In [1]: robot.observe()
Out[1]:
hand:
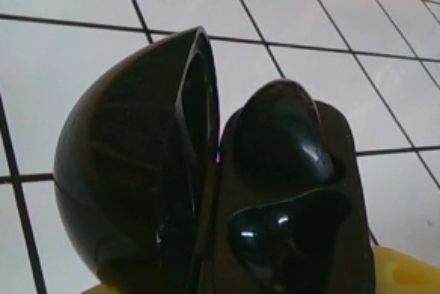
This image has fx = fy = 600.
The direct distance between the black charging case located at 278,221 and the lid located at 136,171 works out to 2 cm.
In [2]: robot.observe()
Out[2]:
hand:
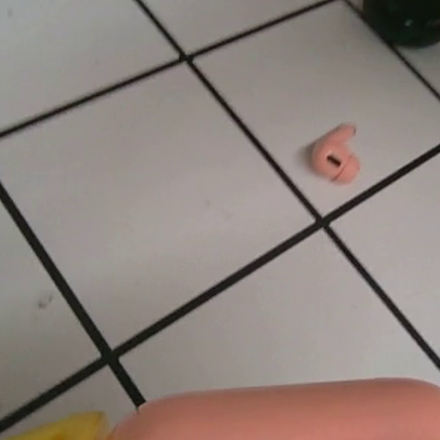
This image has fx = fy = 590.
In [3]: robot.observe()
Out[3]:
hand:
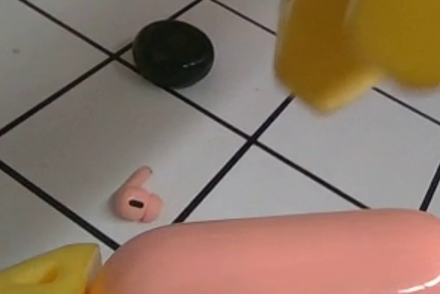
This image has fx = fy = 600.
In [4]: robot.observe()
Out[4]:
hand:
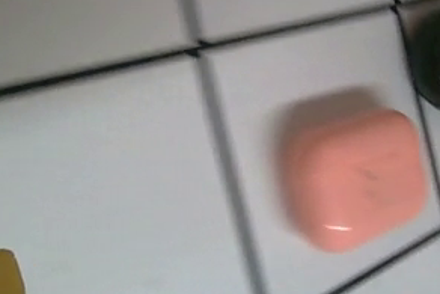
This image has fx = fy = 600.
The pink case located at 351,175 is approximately 6 cm in width.
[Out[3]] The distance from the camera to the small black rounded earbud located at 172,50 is 35 cm.
